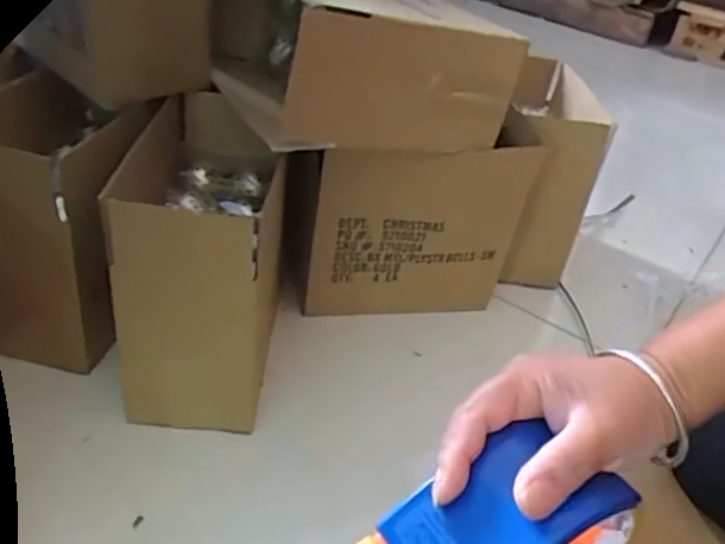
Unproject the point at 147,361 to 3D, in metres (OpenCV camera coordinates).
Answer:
(-0.189, 0.079, 0.588)

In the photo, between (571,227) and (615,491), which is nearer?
(615,491)

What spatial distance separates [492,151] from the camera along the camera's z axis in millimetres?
670

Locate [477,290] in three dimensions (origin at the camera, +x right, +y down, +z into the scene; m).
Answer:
(0.139, 0.022, 0.810)

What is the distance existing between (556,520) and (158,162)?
0.490 m

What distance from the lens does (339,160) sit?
616mm

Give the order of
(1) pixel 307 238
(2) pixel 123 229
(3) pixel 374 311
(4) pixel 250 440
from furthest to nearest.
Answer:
1. (3) pixel 374 311
2. (1) pixel 307 238
3. (4) pixel 250 440
4. (2) pixel 123 229

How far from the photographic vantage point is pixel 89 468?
570 mm

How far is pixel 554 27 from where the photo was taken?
1.993 meters

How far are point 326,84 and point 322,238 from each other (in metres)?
0.198

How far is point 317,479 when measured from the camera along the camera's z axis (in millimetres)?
593

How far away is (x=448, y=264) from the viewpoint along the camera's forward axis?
30.17 inches

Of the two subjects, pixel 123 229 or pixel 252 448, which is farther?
pixel 252 448

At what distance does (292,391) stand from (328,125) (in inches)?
10.65

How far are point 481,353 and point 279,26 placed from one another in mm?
418

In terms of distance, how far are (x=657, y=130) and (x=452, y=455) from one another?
1.641m

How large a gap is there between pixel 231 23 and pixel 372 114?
0.684 feet

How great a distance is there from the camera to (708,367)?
0.315 meters

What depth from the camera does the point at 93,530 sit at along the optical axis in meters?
0.532

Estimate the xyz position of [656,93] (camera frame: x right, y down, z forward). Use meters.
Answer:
(0.788, -0.479, 1.786)

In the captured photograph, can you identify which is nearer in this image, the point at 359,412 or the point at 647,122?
the point at 359,412

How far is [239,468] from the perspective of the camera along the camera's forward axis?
595 mm

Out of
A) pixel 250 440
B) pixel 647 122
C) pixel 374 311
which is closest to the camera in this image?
pixel 250 440
